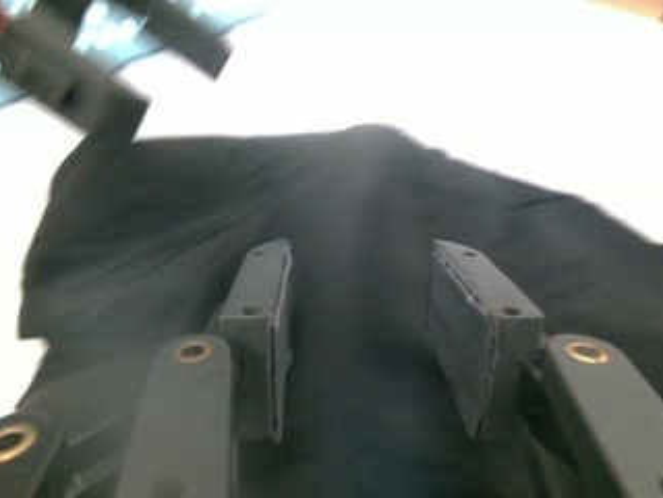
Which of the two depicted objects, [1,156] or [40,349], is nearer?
[40,349]

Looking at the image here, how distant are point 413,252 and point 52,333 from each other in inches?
5.70

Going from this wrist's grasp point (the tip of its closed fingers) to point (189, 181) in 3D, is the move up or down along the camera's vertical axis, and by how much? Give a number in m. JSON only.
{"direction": "up", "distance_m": 0.039}

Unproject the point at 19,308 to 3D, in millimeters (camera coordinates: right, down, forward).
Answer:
(-128, 24, 181)

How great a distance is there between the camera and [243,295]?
79 mm

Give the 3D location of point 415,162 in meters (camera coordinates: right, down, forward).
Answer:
(0.042, -0.044, 0.229)

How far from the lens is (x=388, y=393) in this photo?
0.438ft

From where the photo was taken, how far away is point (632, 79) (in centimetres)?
30.2

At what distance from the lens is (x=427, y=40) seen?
1.122 ft

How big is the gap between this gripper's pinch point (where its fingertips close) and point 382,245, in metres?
0.078

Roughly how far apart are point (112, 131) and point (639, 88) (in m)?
0.319

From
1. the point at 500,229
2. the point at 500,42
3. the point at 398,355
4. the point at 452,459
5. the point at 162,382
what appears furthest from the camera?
the point at 500,42

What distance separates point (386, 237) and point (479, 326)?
4.62 inches

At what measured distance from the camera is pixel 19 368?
0.165 metres

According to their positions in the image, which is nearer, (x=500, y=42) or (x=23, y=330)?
(x=23, y=330)

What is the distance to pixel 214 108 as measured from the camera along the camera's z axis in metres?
0.281

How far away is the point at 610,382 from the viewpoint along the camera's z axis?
0.202 feet

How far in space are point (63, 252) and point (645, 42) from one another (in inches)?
16.21

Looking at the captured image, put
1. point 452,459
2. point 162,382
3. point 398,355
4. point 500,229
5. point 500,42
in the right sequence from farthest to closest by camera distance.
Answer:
1. point 500,42
2. point 500,229
3. point 398,355
4. point 452,459
5. point 162,382

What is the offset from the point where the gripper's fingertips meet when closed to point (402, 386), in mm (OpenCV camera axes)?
(15, 35, 24)

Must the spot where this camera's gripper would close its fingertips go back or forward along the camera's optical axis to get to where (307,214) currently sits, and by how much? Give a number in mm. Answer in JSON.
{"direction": "forward", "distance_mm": 87}

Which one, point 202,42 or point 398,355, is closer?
point 398,355

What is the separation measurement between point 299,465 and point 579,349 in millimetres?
77

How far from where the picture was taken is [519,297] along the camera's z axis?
77 mm

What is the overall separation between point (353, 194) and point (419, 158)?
0.047m

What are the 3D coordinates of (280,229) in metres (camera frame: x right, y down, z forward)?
(-0.022, -0.009, 0.195)

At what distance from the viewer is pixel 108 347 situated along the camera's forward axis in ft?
0.514
